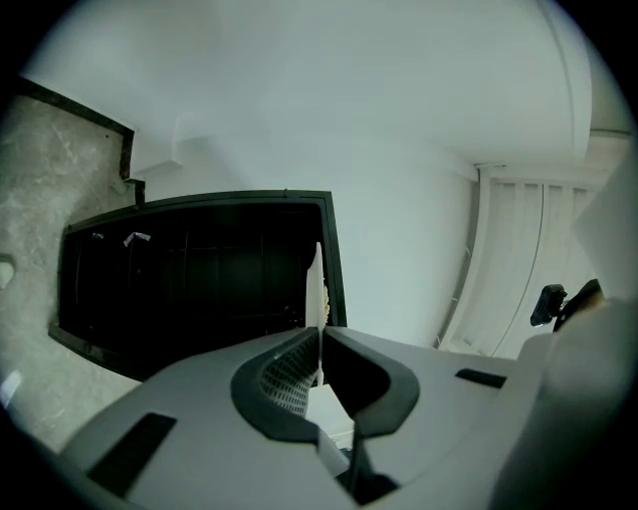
> Does the point at (254, 199) lie beyond 20 inches of the camera?
no
> So how far away from us is the point at (333, 252) in this picture? Reply in plain English.
Relative to the camera, the point at (333, 252) sits at a depth of 13.4 inches.
> Measure the straight-line distance from the point at (333, 252) to the point at (254, 199). Reply in plain English.
The straight-line distance between the point at (333, 252) and the point at (254, 199) is 8.5 inches.
